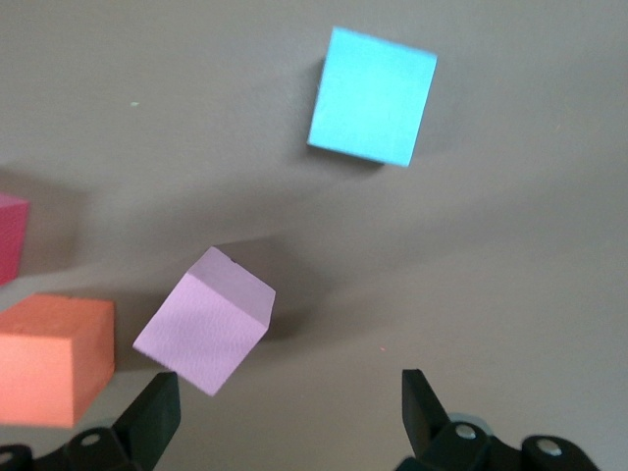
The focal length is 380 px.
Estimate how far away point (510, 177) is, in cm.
27.9
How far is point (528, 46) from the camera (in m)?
0.259
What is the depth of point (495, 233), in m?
0.288
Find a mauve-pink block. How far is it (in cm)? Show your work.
Location: (206, 329)
Endpoints: (169, 293), (248, 352)
Span in pixels = √((248 - 169)² + (352 - 293)²) = 99 px
True span ≈ 6.0 cm
Distance = focal length × true span / span in pixels = 380 × 6.0 / 99 = 23.0 cm
